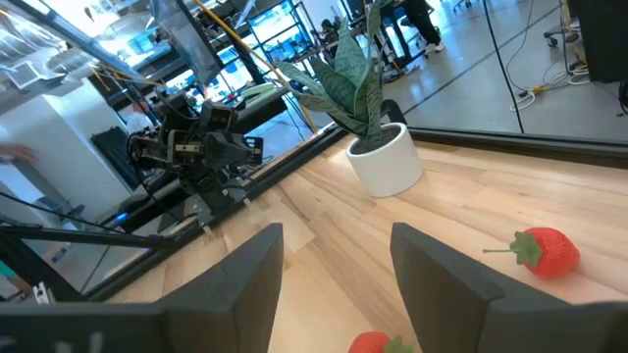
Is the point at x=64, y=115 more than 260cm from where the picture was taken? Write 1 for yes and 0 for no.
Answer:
1
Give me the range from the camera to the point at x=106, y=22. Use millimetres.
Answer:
4281mm
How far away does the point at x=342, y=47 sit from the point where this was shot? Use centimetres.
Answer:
41.0cm
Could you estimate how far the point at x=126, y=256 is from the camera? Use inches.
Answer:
32.2in
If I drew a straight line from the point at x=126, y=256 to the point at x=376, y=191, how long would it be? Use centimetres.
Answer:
69.4cm
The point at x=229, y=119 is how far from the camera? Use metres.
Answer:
0.589m
